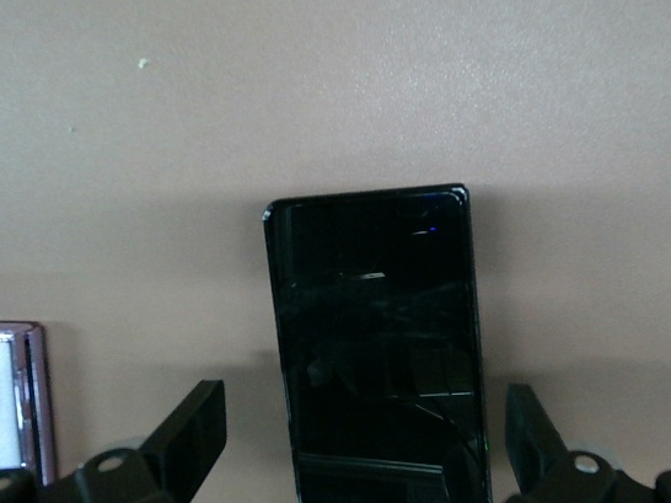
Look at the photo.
The arm brings its fingertips to the lavender-white phone at pixel (25, 399) by translating the gripper thirteen centimetres to the left, one centimetre down and one centimetre forward.
To line the gripper up with the long slim black phone at pixel (375, 343), it should move zero centimetres to the right and two centimetres up.
